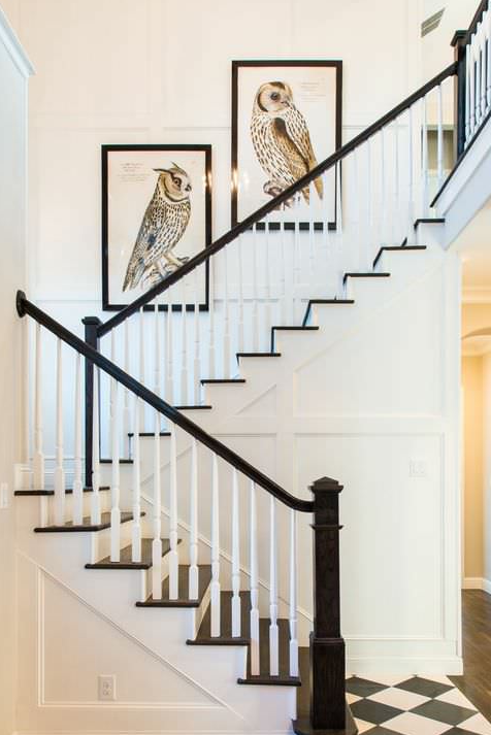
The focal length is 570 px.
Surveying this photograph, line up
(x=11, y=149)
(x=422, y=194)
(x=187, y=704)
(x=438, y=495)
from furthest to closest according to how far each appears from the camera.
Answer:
(x=422, y=194) → (x=438, y=495) → (x=11, y=149) → (x=187, y=704)

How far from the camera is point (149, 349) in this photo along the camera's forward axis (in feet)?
13.3

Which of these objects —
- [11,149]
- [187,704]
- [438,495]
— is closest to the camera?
[187,704]

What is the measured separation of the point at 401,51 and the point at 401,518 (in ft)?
11.6

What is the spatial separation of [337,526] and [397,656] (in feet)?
5.33

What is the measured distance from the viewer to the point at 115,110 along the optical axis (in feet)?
15.6

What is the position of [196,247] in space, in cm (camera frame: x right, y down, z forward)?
(-37, -86, 458)

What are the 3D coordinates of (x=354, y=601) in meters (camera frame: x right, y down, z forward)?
(0.70, 1.51, 3.44)

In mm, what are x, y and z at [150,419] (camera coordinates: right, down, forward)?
(-632, 369, 3798)

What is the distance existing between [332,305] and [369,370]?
1.56ft

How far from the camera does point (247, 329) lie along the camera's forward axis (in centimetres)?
418

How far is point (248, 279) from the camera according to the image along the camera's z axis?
14.4 ft

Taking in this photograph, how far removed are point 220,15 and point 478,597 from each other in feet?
18.4

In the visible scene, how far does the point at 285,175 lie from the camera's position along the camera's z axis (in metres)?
4.69

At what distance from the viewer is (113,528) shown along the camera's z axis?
2.54m

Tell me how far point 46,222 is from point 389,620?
3.82 metres

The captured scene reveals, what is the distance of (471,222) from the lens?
135 inches

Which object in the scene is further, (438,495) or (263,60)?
(263,60)

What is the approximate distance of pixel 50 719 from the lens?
234 centimetres

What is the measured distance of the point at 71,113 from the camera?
4745 millimetres

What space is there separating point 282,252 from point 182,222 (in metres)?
1.00

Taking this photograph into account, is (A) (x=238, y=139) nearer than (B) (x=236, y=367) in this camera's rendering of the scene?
No

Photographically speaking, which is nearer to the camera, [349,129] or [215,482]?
[215,482]
